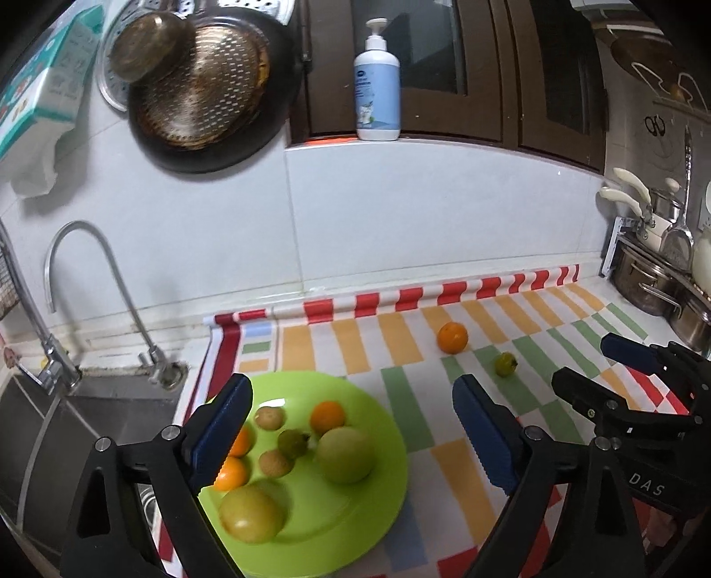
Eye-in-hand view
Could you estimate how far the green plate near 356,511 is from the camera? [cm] It's 17.0 centimetres away.
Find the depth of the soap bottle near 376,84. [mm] Roughly 262 millimetres.
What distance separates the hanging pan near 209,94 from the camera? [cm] Roughly 19.5 centimetres.
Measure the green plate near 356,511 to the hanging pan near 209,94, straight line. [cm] They're about 41.5 centimetres apart.
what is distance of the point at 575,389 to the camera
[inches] About 4.2 inches.
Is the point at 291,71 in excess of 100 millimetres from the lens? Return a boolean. true
